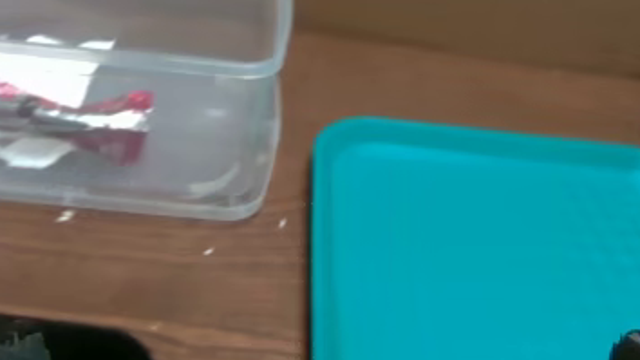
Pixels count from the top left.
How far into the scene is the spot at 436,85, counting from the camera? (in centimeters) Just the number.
54.9
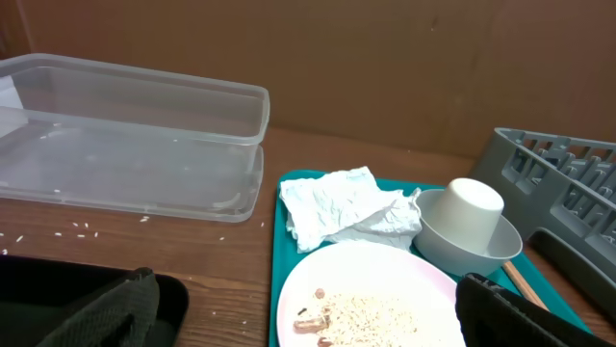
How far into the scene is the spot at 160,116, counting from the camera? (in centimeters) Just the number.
46.9
